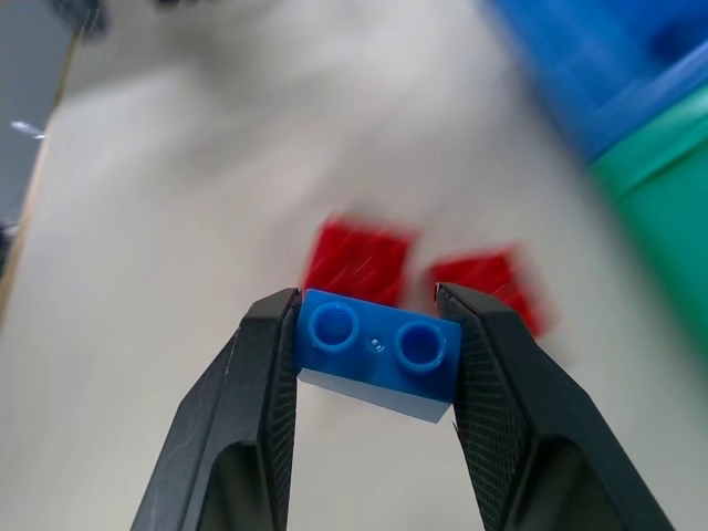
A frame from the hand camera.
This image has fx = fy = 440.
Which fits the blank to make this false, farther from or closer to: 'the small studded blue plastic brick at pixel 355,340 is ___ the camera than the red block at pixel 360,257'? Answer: farther from
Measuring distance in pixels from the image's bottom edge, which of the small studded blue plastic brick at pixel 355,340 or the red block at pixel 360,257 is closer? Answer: the small studded blue plastic brick
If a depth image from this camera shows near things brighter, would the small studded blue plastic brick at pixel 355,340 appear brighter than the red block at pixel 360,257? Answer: yes
